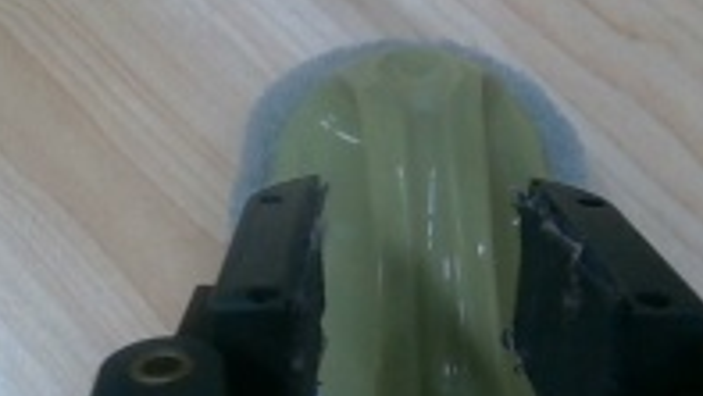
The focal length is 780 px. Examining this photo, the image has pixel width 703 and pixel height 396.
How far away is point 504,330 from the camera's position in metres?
0.142

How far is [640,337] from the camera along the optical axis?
0.244ft

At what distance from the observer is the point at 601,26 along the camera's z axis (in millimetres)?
211

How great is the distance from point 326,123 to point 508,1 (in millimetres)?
82

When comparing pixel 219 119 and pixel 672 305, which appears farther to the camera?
pixel 219 119

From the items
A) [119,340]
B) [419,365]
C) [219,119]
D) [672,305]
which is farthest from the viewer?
[219,119]

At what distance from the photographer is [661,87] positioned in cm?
20.5

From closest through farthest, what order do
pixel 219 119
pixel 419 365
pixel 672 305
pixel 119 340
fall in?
pixel 672 305, pixel 419 365, pixel 119 340, pixel 219 119

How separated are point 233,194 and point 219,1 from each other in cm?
5.8

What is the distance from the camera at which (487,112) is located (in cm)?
16.0

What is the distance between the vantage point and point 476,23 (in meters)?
0.211

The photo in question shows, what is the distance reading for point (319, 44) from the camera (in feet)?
0.683

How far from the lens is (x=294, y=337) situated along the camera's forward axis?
77 mm

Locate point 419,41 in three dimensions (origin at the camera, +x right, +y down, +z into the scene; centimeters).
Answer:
(1.8, -4.2, 20.9)

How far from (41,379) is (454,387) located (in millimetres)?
98

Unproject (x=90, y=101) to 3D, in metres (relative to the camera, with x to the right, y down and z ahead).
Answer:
(-0.068, -0.025, 0.201)

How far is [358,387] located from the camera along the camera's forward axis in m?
0.137

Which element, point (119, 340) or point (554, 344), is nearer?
point (554, 344)

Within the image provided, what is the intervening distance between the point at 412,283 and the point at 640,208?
80 mm

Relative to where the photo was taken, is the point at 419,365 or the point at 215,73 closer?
the point at 419,365

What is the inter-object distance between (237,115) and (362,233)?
6.7 centimetres

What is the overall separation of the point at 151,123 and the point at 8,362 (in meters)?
0.067

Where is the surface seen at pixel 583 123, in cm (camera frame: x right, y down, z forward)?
(6.0, -1.9, 20.1)
